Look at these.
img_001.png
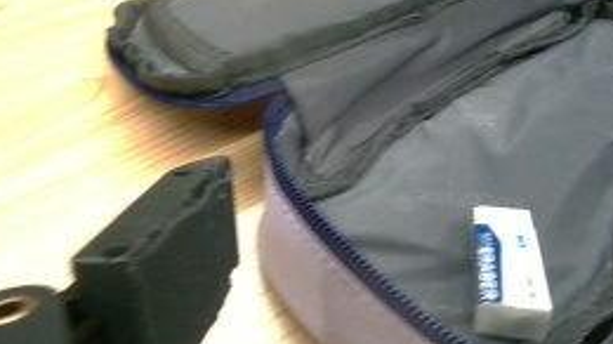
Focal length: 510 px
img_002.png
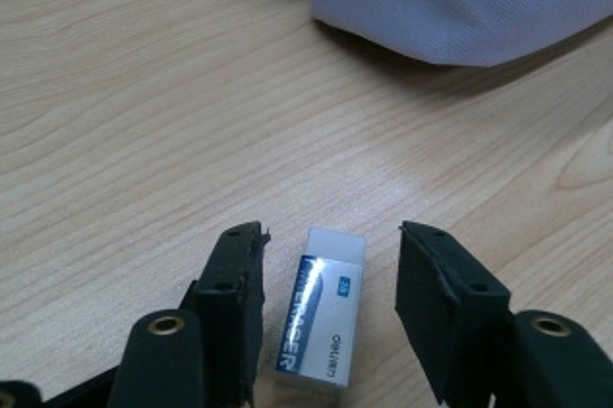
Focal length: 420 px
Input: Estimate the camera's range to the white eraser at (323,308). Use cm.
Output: 10.8cm
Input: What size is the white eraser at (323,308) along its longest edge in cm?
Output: 4.3cm
